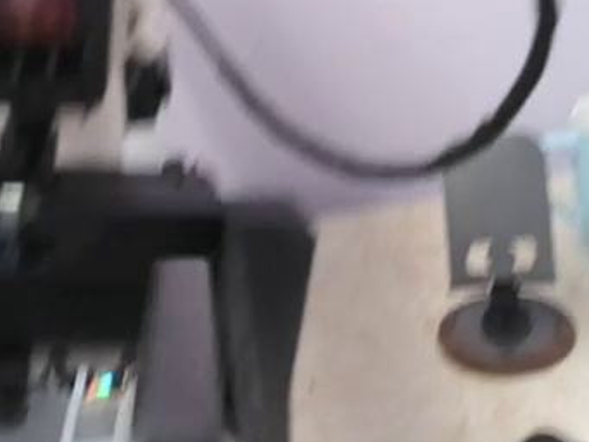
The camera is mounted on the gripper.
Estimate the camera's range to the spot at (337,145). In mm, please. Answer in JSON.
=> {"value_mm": 821}
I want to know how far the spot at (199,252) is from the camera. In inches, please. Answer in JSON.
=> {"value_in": 8.3}
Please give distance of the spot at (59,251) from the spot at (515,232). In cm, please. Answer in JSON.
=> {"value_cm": 40.5}
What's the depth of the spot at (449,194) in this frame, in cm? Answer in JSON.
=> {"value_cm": 56.5}
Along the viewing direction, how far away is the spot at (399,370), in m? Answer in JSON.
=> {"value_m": 0.592}
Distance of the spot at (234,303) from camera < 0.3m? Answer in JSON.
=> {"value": true}
